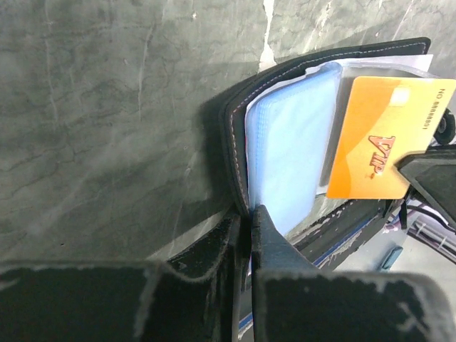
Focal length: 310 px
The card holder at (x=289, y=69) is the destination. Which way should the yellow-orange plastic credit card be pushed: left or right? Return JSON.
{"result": "left"}
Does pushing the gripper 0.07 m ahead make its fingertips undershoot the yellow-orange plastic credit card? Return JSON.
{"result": false}
